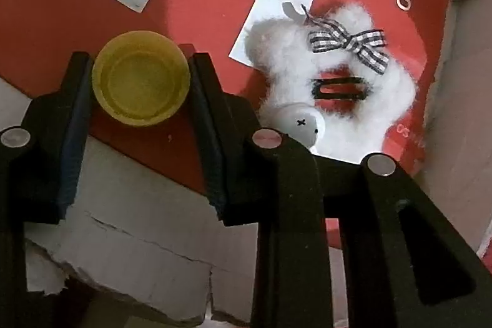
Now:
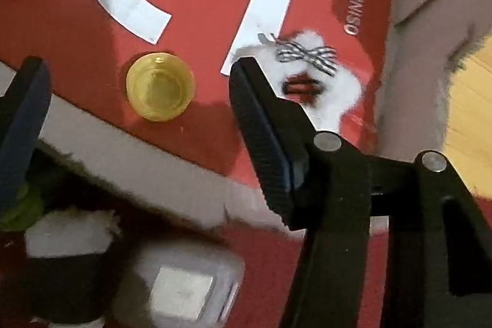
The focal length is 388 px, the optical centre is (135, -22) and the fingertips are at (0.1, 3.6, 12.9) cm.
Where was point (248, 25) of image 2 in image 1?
out of view
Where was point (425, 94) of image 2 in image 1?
out of view
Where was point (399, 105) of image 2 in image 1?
[457, 115]
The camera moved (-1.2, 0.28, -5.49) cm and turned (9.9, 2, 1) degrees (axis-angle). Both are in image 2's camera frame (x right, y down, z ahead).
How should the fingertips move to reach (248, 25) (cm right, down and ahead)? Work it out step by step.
Same point in image 1: out of view, so can't triangulate
Estimated depth ~ 18.7 cm
Right of the camera ~ 5.6 cm
Down from the camera ~ 2.3 cm
From the fingertips = (right, down, depth) - fingertips = (5.6, 2.3, 18.7) - (0.1, 3.6, 12.9) = (5.5, -1.3, 5.8) cm
Would closing now pinch that exact spot? no
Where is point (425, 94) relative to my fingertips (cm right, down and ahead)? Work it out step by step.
Same point in image 1: out of view, so can't triangulate
Estimated depth ~ 13.2 cm
Right of the camera ~ 13.0 cm
Down from the camera ~ 5.2 cm
From the fingertips = (right, down, depth) - fingertips = (13.0, 5.2, 13.2) - (0.1, 3.6, 12.9) = (12.9, 1.6, 0.3) cm
Would closing now pinch that exact spot? no
